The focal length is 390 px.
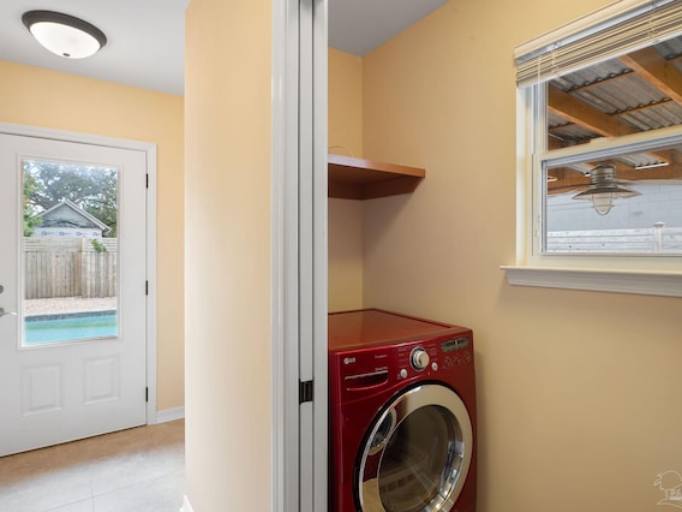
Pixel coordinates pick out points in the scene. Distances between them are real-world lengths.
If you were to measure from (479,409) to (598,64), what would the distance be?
4.57ft

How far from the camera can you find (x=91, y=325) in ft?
9.17

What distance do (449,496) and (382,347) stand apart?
688 millimetres

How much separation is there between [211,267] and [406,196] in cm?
103

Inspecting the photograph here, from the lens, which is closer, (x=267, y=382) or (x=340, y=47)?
(x=267, y=382)

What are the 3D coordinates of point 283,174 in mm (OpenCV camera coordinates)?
(-159, -225, 1074)

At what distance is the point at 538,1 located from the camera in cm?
145

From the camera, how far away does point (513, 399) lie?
1547 millimetres

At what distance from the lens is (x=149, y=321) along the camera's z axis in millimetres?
2999

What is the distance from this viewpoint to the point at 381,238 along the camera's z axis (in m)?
2.18

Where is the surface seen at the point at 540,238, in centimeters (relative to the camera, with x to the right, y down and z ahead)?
(78, -7, 152)

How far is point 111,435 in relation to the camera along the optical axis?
2819mm

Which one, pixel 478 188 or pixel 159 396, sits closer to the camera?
pixel 478 188

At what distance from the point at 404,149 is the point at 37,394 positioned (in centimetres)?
288

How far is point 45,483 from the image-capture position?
2.23m

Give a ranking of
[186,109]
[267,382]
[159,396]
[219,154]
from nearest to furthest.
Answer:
1. [267,382]
2. [219,154]
3. [186,109]
4. [159,396]

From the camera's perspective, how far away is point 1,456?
2.49 meters

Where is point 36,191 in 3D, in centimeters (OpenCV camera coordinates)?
(-206, -43, 259)

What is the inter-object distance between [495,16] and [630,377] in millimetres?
1443

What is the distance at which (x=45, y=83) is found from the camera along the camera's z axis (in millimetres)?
2590

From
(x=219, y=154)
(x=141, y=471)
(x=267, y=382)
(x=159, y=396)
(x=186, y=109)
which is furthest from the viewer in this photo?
(x=159, y=396)

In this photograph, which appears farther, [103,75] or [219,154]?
[103,75]

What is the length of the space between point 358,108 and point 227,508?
211 centimetres
